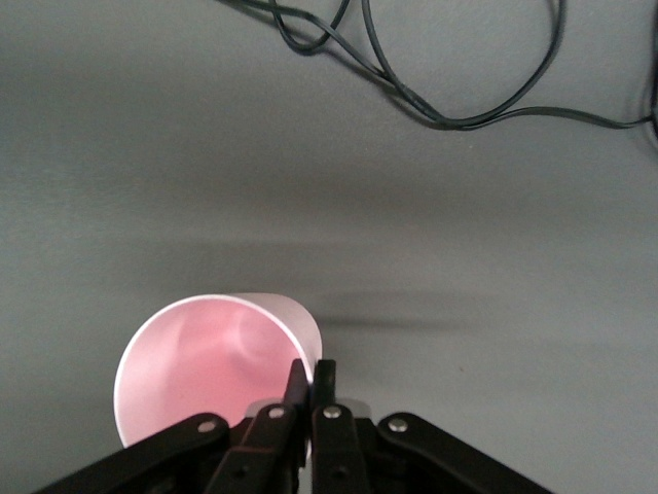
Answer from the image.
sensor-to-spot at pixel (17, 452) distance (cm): 27.9
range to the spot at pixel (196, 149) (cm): 26.1
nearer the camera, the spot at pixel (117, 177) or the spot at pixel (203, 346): spot at pixel (203, 346)
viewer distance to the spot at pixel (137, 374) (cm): 15.1
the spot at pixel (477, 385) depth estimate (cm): 27.8
